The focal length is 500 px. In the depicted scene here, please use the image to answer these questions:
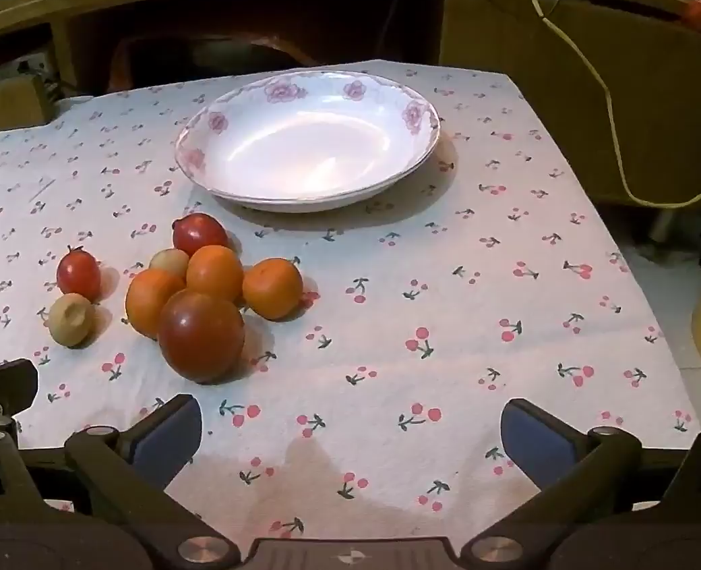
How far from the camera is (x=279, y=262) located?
25.4cm

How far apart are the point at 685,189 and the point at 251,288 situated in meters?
0.566

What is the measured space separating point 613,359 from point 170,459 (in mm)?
211

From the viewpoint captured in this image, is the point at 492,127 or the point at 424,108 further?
the point at 492,127

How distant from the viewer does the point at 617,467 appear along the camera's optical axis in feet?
0.238

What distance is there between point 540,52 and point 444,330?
362 mm

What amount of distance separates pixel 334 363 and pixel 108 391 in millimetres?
116

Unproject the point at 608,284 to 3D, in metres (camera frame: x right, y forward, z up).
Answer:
(0.149, 0.262, 0.000)

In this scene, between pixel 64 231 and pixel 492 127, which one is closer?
pixel 64 231

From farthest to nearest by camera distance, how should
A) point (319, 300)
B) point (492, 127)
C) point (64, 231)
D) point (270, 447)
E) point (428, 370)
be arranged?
point (492, 127), point (64, 231), point (319, 300), point (428, 370), point (270, 447)

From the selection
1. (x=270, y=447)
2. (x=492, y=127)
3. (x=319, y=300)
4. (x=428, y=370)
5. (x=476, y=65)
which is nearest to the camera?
(x=270, y=447)

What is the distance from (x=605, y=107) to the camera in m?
0.474

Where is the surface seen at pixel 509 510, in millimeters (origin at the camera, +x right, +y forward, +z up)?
(64, 180, -91)

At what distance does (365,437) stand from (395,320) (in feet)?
0.221

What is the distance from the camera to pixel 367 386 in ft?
0.743

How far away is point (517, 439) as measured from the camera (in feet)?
0.389

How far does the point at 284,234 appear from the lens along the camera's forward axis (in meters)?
0.302

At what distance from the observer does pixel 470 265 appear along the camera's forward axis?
0.276 m

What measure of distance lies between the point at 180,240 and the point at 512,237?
19.8 cm

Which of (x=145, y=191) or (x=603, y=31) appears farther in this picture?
(x=603, y=31)

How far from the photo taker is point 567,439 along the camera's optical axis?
0.093 metres

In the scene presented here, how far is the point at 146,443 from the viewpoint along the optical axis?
0.301ft

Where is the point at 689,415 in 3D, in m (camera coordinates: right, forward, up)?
(0.166, 0.198, -0.064)
